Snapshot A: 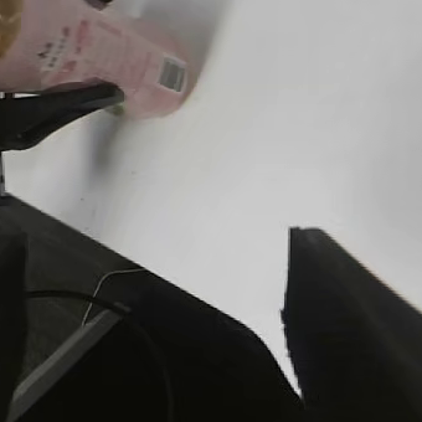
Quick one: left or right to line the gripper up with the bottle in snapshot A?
left

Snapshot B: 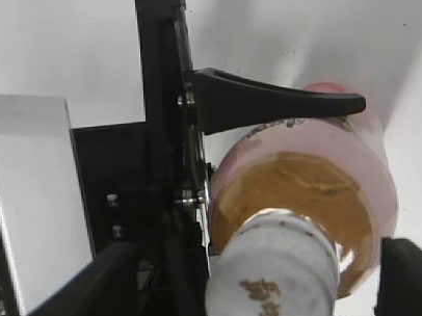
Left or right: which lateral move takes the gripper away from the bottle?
left

